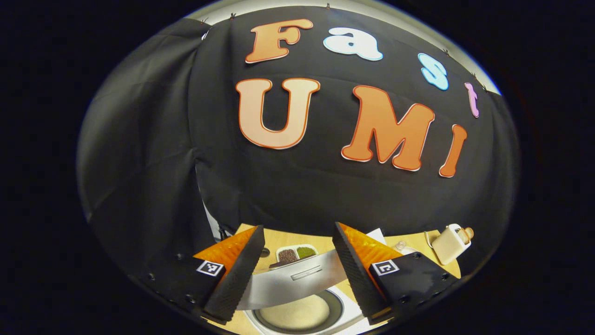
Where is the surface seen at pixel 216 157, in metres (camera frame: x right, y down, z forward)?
(-0.388, -0.070, 0.652)

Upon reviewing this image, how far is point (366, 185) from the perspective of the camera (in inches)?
21.73

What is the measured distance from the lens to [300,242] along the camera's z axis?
21.52 inches

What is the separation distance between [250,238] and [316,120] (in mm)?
477

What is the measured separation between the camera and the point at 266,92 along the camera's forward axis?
0.485 metres

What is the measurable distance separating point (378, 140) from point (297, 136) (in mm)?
300

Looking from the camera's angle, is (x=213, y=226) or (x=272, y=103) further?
(x=213, y=226)

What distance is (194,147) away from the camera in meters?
0.620

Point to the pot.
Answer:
[295,314]

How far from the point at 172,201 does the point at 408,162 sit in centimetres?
105.3

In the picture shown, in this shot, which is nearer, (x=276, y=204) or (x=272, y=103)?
(x=272, y=103)

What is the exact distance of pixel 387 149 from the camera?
1.570 feet

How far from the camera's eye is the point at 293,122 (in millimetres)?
512

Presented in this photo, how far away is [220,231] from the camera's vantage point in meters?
0.872

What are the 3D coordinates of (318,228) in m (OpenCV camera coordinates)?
(0.112, 0.329, 0.685)

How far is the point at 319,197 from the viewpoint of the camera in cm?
61.1

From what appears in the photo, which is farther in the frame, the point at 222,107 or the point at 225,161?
the point at 225,161

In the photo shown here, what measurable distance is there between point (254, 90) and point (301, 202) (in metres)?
0.566
